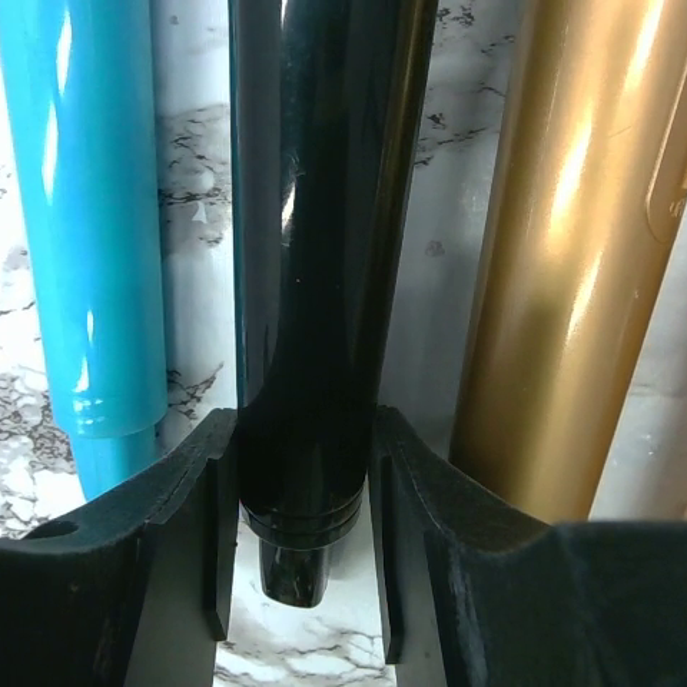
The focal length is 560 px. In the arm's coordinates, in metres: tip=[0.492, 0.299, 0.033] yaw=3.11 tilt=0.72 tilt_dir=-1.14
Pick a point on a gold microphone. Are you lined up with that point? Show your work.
Gold microphone: at (619, 79)
Spot straight below the gripper: (308, 420)
Gap right in the picture ≈ 0.066 m
Gap up in the picture ≈ 0.073 m
Picture right, in the arm's axes = (cos(yaw), sin(yaw)) = (cos(3.11), sin(3.11)) = (-1.000, 0.032)
Picture up, in the arm's axes = (-sin(yaw), cos(yaw)) = (-0.032, -1.000)
Move = gap right * picture right + gap up * picture up = 0.066 * (-1.000, 0.032) + 0.073 * (-0.032, -1.000) = (-0.068, -0.071) m
New position = tip + move = (0.492, 0.299) + (-0.068, -0.071) = (0.424, 0.228) m
Distance to move = sqrt((-0.068)^2 + (-0.071)^2) = 0.098 m
Lined up (within 0.02 m)? 0.098 >= 0.02, so no
